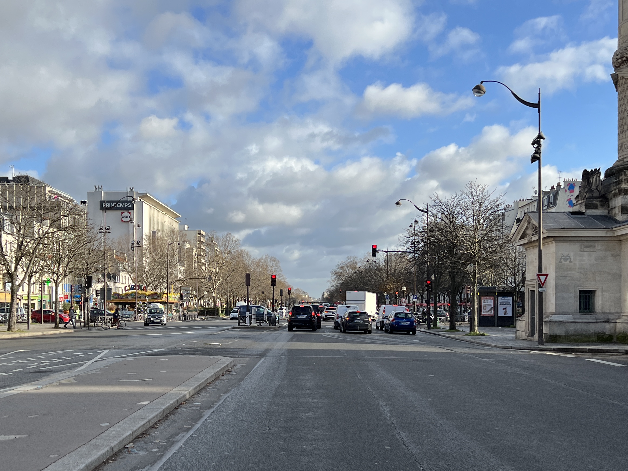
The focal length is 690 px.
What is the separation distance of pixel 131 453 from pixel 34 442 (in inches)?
42.1

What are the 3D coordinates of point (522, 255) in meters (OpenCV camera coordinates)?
(23.21, 2.41, 78.46)

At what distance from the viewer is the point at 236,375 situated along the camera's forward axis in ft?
53.7

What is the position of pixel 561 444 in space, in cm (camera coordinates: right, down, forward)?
(295, 250, 821)

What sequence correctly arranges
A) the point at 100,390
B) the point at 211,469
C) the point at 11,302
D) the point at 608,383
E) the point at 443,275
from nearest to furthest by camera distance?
the point at 211,469
the point at 100,390
the point at 608,383
the point at 11,302
the point at 443,275

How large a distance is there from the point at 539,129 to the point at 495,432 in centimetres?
2513

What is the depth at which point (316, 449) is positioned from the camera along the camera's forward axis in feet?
25.3

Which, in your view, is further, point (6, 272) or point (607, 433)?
point (6, 272)

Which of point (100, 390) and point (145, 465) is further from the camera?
point (100, 390)

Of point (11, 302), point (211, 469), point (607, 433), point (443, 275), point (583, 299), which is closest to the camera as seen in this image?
point (211, 469)

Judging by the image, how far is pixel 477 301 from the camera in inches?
2221

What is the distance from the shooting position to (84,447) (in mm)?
7199

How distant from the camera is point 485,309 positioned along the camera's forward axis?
59.4 meters

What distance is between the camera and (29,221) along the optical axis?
44898 millimetres

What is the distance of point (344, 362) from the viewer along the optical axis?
2015 centimetres

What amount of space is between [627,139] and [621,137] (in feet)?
1.49

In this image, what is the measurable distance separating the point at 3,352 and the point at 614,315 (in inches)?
1085

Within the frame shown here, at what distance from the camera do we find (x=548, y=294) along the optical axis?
3468 cm

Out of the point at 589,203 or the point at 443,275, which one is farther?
the point at 443,275

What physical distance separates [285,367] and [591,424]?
392 inches

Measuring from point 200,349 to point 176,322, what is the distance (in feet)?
176

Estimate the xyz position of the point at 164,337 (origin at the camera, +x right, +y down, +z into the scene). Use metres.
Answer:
(-7.71, 5.28, 34.90)

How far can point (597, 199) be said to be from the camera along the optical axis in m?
38.6
